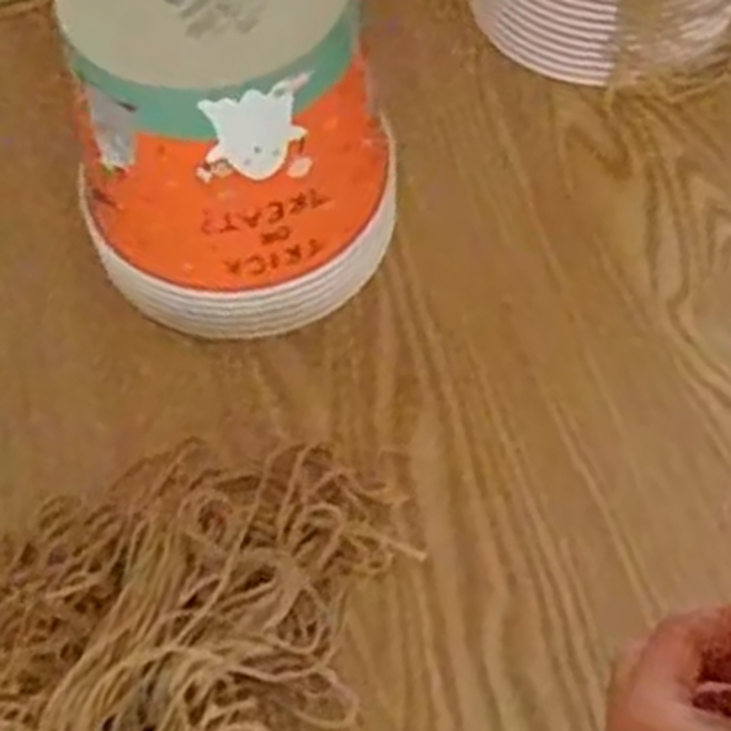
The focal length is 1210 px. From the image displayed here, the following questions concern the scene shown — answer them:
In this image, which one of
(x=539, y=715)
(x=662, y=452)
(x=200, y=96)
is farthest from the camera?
(x=662, y=452)

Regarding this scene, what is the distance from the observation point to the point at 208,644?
521mm

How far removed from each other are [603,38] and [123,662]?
16.23 inches

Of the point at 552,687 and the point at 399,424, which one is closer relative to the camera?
the point at 552,687

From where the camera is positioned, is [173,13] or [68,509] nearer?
[173,13]

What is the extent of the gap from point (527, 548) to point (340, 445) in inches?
3.98

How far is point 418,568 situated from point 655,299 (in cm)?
19.5

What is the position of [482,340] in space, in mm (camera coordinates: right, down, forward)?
(61, -13, 627)

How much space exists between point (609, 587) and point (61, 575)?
0.248m

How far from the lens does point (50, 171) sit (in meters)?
0.669

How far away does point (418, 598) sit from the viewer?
55.9 centimetres

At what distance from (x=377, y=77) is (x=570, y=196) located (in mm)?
138

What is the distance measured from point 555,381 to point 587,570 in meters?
0.098

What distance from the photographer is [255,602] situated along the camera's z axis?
53.4 cm

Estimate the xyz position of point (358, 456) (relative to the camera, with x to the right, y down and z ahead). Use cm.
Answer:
(-0.4, 4.3, 59.1)

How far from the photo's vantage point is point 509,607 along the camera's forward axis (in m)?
0.561

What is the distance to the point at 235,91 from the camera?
0.482 meters

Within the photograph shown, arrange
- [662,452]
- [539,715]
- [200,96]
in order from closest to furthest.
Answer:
[200,96] → [539,715] → [662,452]

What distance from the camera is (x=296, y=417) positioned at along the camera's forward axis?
60.3cm

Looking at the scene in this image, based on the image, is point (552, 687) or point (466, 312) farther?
point (466, 312)

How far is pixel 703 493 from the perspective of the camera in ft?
1.918

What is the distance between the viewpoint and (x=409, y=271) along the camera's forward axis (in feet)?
2.116

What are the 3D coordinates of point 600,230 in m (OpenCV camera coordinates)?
(0.128, -0.074, 0.659)
